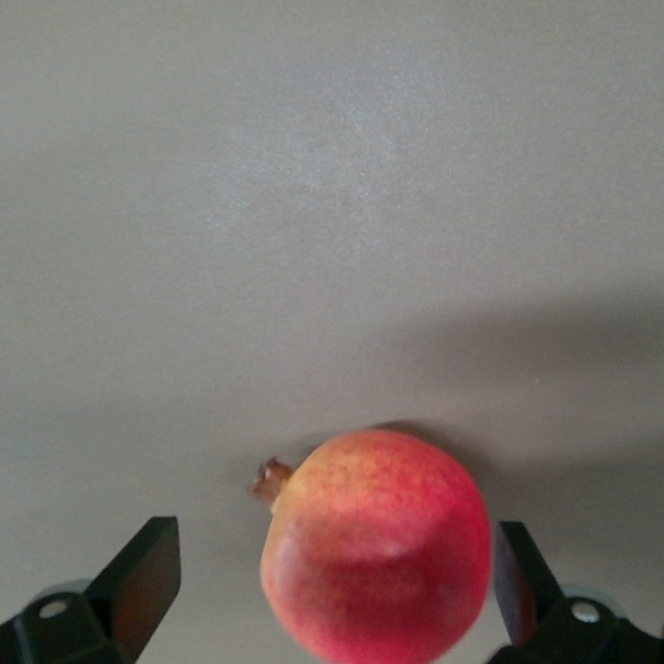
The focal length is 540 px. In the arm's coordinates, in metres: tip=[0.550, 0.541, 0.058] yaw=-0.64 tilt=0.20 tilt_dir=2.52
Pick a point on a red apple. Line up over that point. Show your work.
Red apple: pixel (375, 560)
Spot straight below the gripper: (341, 533)
Gap right in the image ≈ 0.011 m
Gap up in the image ≈ -0.007 m
Image right, in the arm's axes = (cos(yaw), sin(yaw)) = (cos(-0.64), sin(-0.64)) = (0.802, -0.597)
Image up, in the arm's axes = (-sin(yaw), cos(yaw)) = (0.597, 0.802)
Move = gap right × image right + gap up × image up = 0.011 × (0.802, -0.597) + (-0.007) × (0.597, 0.802) = (0.005, -0.012) m
Target = tip + move = (0.550, 0.541) + (0.005, -0.012) = (0.555, 0.529) m
Distance to move = √(0.005² + (-0.012)²) = 0.013 m
Lined up before moving (within 0.02 m)? 0.013 < 0.02, so yes
